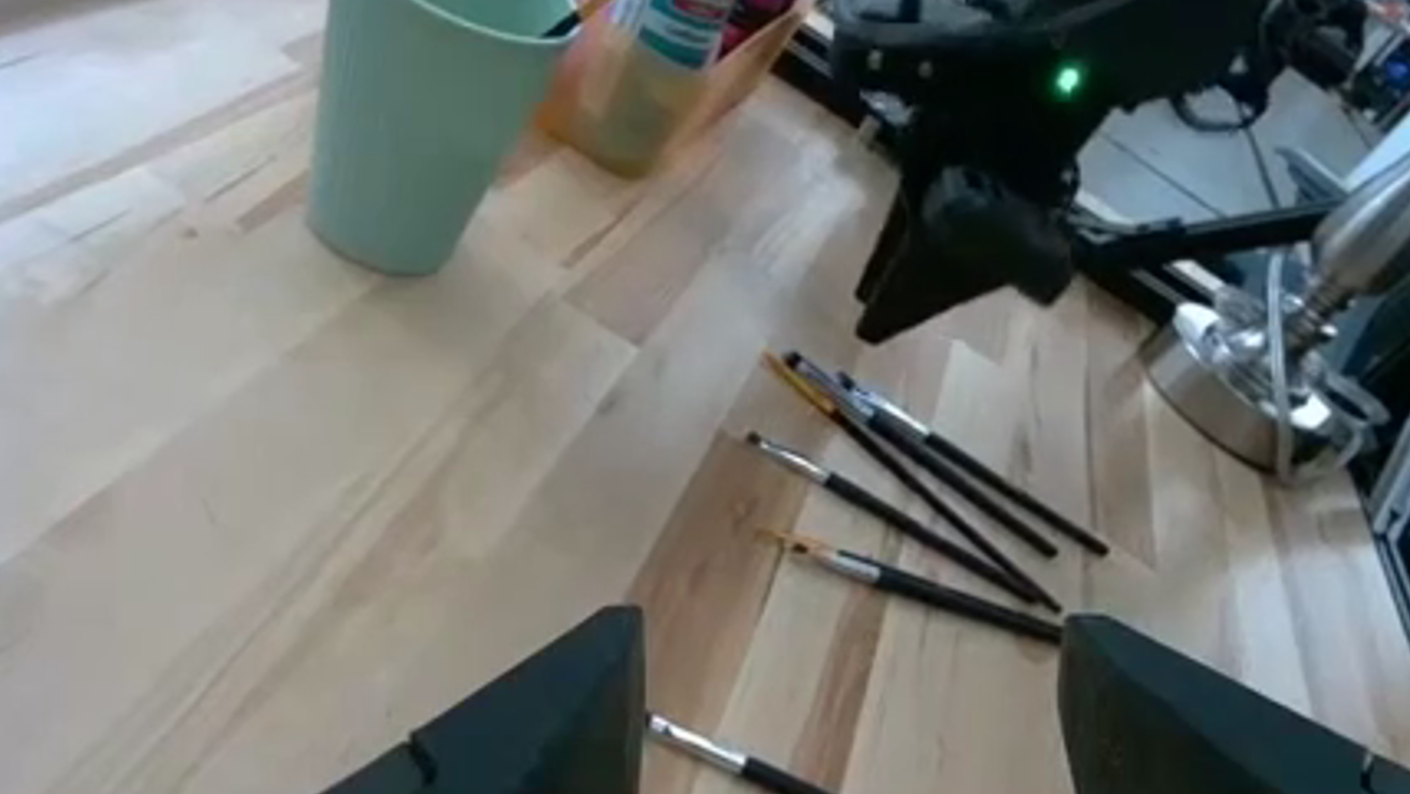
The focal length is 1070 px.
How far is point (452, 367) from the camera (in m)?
0.380
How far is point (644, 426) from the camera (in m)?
0.411
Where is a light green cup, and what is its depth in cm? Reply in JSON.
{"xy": [436, 51], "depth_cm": 32.7}
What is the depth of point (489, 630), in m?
0.311
